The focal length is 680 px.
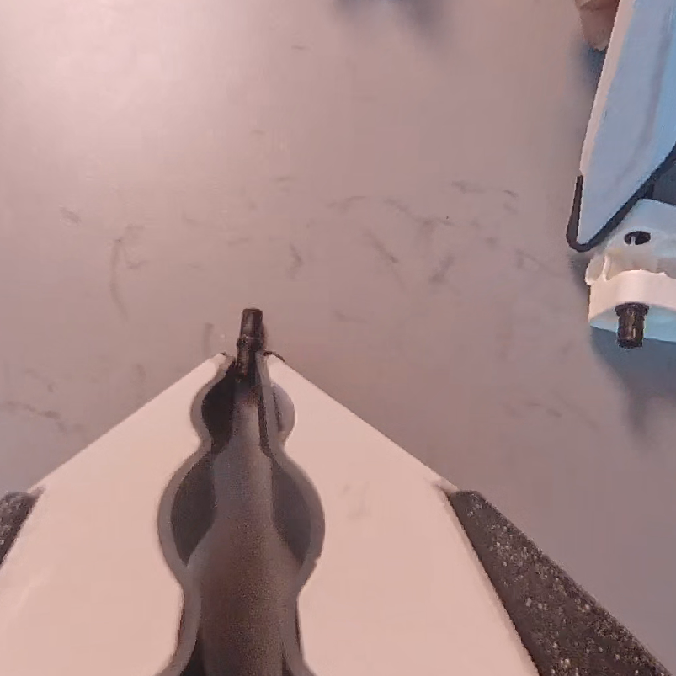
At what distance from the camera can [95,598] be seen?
0.241ft

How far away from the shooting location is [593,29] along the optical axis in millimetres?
175

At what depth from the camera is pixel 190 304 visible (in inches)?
6.23

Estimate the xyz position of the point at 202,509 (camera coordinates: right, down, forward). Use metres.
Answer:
(-0.022, 0.027, 0.102)

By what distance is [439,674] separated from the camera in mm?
69

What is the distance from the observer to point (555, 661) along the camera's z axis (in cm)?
7.2

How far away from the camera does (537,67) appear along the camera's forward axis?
19.0 cm

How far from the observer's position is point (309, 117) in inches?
7.05

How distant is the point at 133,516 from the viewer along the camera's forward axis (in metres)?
0.087

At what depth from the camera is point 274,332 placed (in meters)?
0.158
